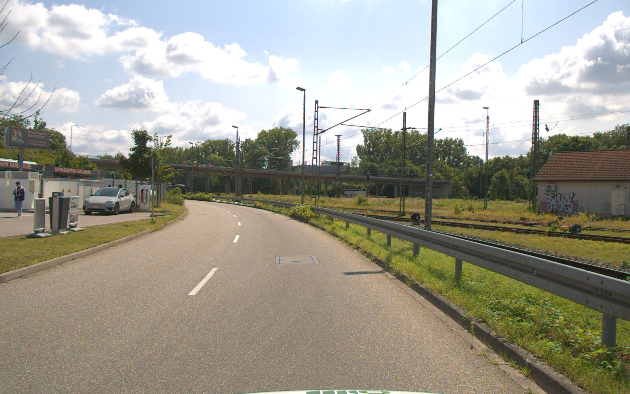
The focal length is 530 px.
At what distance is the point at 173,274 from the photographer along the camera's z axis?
33.8 feet

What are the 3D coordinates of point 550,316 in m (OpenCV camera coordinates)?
(2.56, 1.30, 5.90)

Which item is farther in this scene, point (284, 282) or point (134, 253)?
point (134, 253)

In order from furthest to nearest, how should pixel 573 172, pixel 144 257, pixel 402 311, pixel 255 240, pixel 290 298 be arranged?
pixel 573 172 → pixel 255 240 → pixel 144 257 → pixel 290 298 → pixel 402 311

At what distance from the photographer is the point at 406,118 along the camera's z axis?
151ft

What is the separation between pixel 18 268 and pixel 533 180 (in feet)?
171

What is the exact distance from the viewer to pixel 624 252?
16.7m

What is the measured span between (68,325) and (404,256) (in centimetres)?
695

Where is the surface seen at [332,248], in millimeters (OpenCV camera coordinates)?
(359, 1512, 15278)

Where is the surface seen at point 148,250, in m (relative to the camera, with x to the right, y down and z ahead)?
(-4.86, 1.51, 14.98)

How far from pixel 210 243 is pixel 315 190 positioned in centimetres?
1922

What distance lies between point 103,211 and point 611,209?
43.6m

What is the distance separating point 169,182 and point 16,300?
39.4 meters

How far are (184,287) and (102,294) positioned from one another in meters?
1.27

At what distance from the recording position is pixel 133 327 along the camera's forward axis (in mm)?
6167

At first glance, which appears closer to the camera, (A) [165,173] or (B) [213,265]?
(B) [213,265]

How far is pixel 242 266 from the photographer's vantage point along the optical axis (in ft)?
37.7

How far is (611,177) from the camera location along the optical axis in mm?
48646

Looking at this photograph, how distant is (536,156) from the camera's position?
2374 inches

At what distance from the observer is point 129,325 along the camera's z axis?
6.22 metres

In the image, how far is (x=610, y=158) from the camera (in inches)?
2057

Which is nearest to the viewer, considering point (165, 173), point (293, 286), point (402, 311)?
point (402, 311)

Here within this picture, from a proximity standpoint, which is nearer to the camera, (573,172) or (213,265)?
(213,265)
